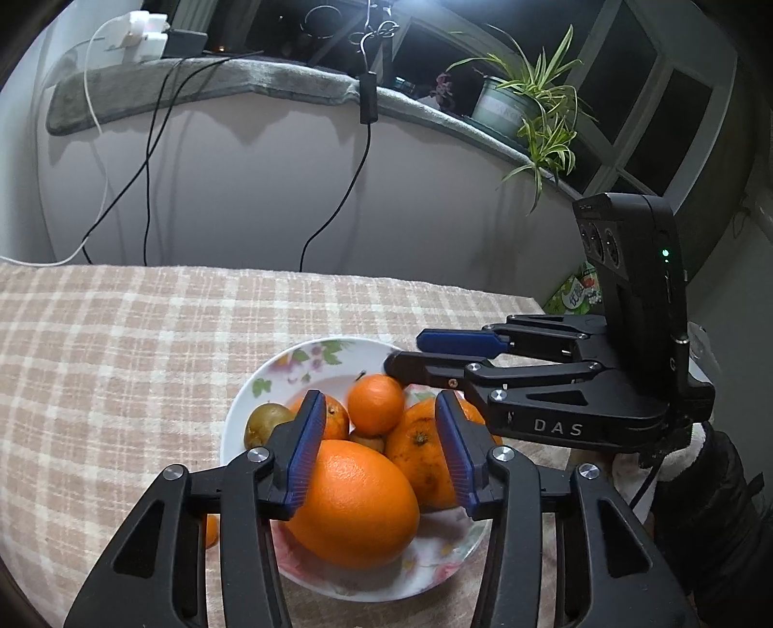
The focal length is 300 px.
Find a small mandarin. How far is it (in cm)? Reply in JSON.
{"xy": [376, 405], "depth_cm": 16.2}
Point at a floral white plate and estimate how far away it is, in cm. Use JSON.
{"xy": [271, 382], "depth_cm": 17.6}
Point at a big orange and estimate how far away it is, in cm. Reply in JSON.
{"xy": [355, 498], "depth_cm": 11.3}
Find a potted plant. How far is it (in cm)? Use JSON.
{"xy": [522, 107], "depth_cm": 37.5}
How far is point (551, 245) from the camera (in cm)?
62.1
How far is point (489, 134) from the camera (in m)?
0.412
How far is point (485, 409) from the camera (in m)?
0.112
